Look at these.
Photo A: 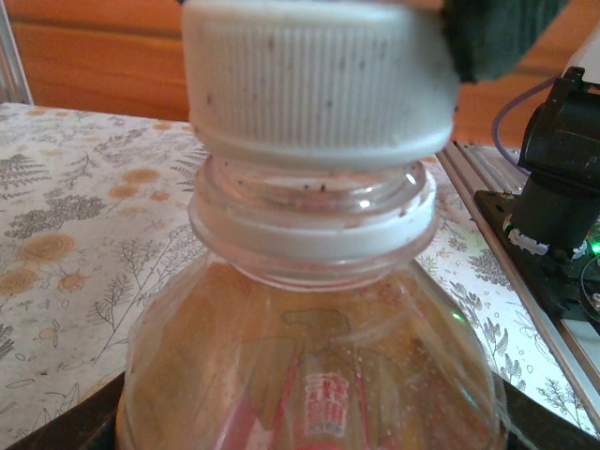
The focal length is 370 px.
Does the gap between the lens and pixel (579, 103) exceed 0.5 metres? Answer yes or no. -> No.
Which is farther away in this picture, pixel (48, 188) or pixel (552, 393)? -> Pixel (48, 188).
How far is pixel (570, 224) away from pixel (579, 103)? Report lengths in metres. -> Approximately 0.101 metres.
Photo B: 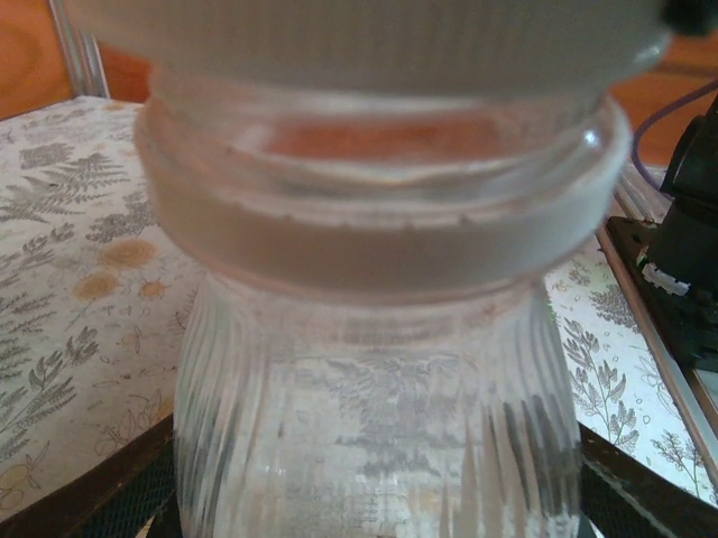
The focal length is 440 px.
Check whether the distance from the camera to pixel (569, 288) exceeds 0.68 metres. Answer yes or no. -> No.
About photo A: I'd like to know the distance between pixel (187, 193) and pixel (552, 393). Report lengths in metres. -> Approximately 0.351 metres.
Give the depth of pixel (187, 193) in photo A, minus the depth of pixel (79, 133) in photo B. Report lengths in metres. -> -0.136 metres.
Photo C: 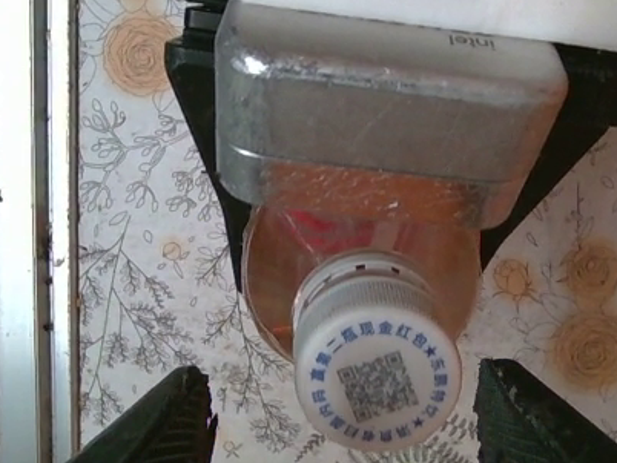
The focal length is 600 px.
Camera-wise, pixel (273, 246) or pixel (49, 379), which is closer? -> Pixel (273, 246).
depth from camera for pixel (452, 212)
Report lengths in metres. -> Approximately 0.078 metres.
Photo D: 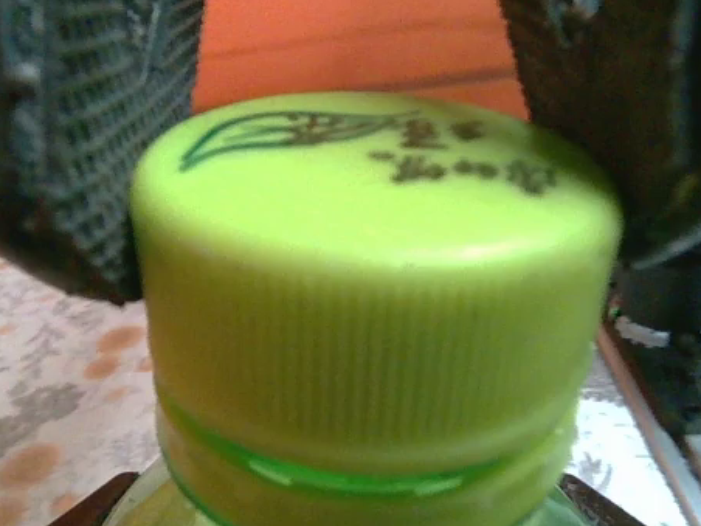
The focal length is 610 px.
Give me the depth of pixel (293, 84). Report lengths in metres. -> Approximately 0.657 metres.
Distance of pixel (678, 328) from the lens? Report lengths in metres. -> Approximately 0.391 metres.
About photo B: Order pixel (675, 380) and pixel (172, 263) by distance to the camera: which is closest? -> Pixel (675, 380).
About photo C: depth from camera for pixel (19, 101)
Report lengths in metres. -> Approximately 0.289 metres.
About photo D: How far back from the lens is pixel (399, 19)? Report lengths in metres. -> Approximately 0.625 metres.
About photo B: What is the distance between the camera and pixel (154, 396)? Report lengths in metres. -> Approximately 0.232 metres.
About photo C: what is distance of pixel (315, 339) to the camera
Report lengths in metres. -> Approximately 0.102 metres.
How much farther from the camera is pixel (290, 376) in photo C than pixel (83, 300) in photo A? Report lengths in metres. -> 0.060 metres.
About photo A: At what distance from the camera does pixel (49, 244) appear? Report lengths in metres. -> Approximately 0.299 metres.
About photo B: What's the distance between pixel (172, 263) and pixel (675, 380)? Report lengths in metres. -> Approximately 0.354 metres.
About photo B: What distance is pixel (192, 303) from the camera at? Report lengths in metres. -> Approximately 0.295 metres.
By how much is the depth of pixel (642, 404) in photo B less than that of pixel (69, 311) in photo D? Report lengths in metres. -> 0.310 metres.
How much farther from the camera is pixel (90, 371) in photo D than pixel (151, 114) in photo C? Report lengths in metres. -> 0.186 metres.
